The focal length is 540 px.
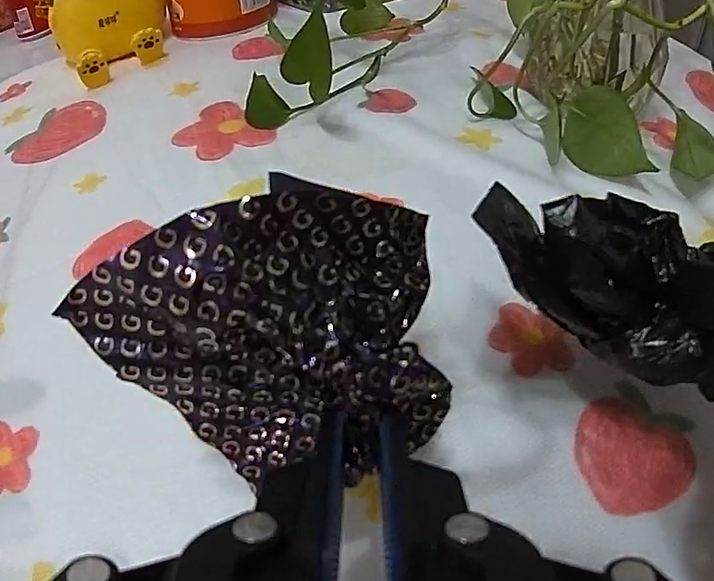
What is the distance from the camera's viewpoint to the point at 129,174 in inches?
11.30

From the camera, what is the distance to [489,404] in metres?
0.184

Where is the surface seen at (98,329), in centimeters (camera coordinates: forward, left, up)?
(11.8, 6.2, -0.9)

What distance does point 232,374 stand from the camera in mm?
118

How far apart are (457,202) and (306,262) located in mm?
150

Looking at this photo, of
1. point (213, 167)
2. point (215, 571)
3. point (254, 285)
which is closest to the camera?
point (215, 571)

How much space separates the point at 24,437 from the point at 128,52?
1.136 feet

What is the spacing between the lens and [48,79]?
40.1 centimetres

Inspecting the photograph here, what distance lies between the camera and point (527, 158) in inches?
10.92

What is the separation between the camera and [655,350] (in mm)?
137

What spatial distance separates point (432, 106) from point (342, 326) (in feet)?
0.767

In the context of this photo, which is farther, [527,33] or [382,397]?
[527,33]

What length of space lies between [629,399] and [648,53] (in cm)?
21.0

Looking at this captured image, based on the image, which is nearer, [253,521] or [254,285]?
[253,521]

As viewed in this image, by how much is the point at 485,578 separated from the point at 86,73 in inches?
16.82

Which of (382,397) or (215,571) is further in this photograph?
(382,397)

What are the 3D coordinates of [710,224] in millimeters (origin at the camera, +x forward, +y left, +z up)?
(239, -188, 35)

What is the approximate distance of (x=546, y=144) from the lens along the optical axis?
0.928 feet

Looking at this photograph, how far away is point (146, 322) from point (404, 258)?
0.066 m

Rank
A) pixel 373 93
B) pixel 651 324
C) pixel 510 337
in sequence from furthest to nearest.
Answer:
pixel 373 93 → pixel 510 337 → pixel 651 324

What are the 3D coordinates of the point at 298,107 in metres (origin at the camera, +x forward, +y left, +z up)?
(0.316, 0.036, 0.113)

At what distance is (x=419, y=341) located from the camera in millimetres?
203

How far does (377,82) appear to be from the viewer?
0.339 m
